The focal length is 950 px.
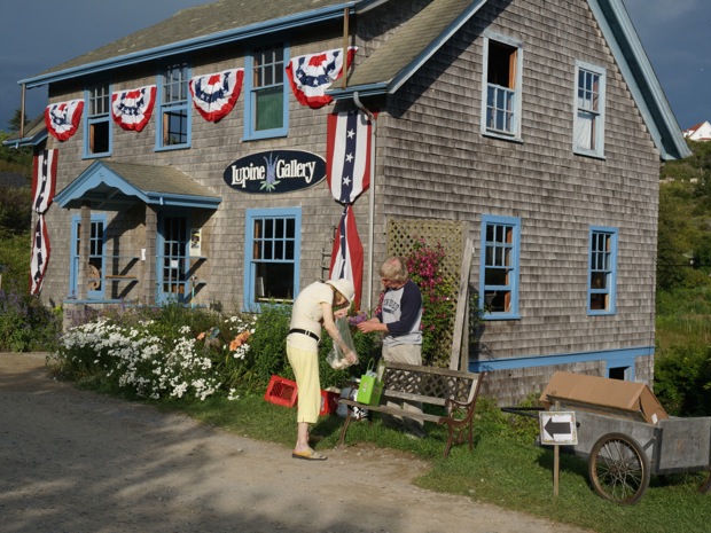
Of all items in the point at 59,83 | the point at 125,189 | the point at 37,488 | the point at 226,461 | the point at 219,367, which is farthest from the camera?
the point at 59,83

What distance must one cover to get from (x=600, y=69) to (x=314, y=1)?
6.21 m

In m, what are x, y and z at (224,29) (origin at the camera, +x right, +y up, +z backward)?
(-2.32, 4.19, -16.71)

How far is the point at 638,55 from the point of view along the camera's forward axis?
62.2 feet

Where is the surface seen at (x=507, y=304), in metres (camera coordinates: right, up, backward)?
(2.70, -0.67, -16.84)

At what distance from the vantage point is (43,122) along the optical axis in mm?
22358

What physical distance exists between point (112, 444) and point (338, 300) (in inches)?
114

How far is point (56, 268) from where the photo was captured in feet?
68.1

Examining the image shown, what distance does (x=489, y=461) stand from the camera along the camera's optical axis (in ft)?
30.4

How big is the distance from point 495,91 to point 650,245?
5837mm

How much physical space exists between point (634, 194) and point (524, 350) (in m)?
4.74

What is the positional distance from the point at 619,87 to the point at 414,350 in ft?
36.0

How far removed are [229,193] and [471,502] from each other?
391 inches

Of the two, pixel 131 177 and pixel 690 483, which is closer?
pixel 690 483

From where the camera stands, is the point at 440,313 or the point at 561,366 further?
the point at 561,366

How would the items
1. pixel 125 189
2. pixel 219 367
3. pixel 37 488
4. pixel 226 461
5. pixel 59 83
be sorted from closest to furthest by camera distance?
pixel 37 488
pixel 226 461
pixel 219 367
pixel 125 189
pixel 59 83

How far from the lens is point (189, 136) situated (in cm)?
1767

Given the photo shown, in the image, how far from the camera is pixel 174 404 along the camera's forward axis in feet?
40.3

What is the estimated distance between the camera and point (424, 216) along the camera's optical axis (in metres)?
15.1

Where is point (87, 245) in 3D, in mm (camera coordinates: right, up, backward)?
(-4933, 380, -17400)

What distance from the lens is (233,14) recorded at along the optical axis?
18.3 metres

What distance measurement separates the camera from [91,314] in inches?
672

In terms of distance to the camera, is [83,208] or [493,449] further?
[83,208]
